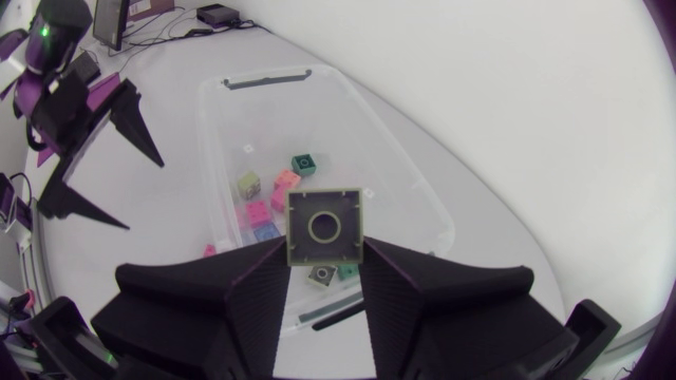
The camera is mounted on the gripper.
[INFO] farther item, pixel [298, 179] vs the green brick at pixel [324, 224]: pixel [298, 179]
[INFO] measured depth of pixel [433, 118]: 0.53 m
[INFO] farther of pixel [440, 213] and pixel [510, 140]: pixel [510, 140]
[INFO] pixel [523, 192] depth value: 0.43 m
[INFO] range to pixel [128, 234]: 0.28 m
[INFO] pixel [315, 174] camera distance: 0.41 m
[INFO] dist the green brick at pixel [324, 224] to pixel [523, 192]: 0.58 m
